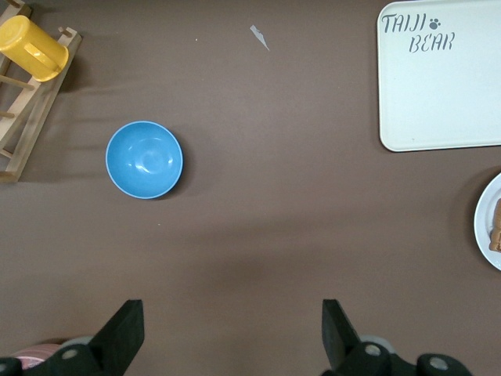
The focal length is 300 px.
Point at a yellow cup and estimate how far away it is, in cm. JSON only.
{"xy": [27, 45], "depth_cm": 44.4}
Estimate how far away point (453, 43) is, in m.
0.548
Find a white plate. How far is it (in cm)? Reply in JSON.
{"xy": [486, 207], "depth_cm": 55.7}
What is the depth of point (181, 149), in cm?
57.0
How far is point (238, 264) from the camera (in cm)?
59.2
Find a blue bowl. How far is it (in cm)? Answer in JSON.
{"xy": [143, 152], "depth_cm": 55.8}
